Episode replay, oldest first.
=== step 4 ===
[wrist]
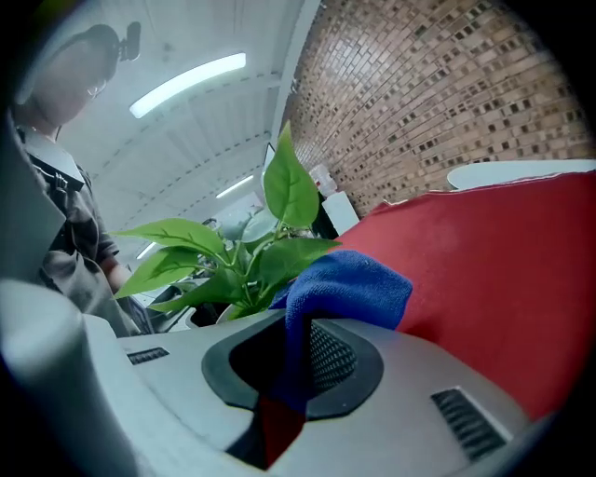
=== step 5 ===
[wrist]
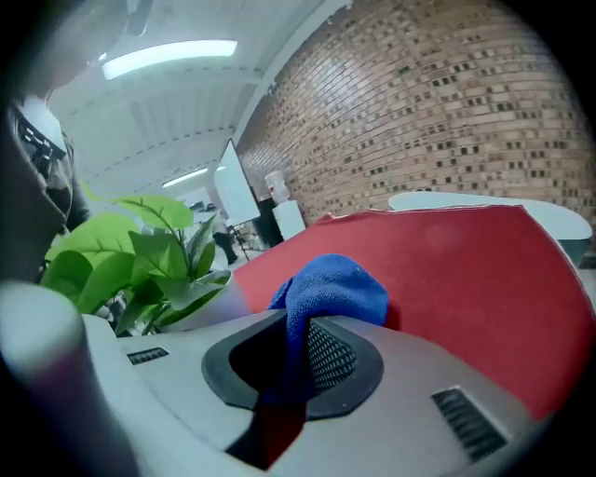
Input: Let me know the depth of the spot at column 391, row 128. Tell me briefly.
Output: Looks like 0.83 m.
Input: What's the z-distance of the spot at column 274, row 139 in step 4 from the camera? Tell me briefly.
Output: 2.90 m from the camera.
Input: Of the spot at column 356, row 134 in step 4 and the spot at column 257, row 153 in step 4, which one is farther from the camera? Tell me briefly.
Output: Looks like the spot at column 257, row 153 in step 4.
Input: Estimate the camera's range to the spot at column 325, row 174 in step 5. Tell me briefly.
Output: The depth is 1.57 m.
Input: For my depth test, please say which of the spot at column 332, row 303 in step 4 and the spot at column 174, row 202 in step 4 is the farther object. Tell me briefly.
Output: The spot at column 174, row 202 in step 4, by depth.
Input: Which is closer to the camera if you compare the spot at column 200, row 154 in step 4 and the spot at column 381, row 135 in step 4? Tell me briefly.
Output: The spot at column 381, row 135 in step 4 is closer to the camera.
